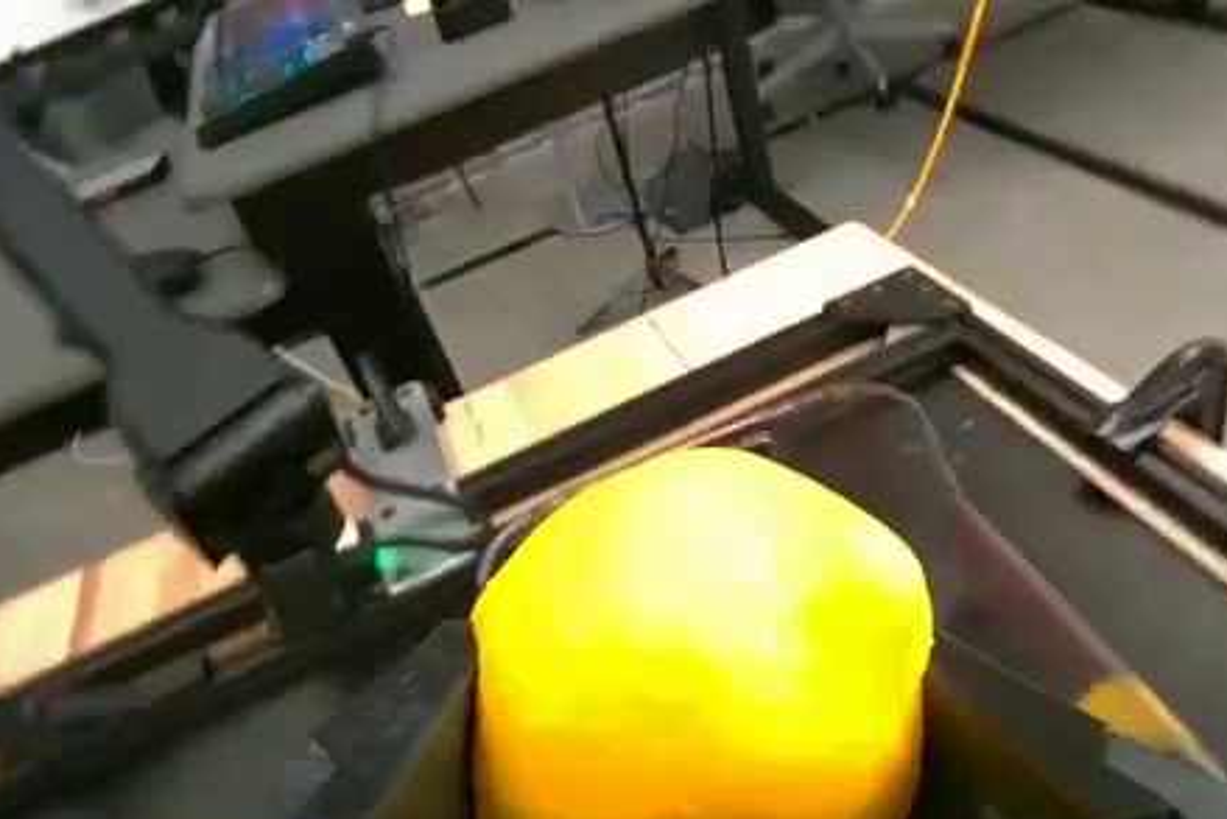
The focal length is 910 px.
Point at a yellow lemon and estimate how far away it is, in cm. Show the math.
Location: (697, 686)
Edge pixels: (479, 702), (920, 702)
Size in the image = 920 - 479 = 441 px
Physical size ≈ 4.2 cm
Distance = focal length · physical size / size in the image = 910 · 4.2 / 441 = 8.7 cm
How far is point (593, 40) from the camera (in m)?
0.728
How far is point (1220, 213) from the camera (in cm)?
192.1
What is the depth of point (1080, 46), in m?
2.721
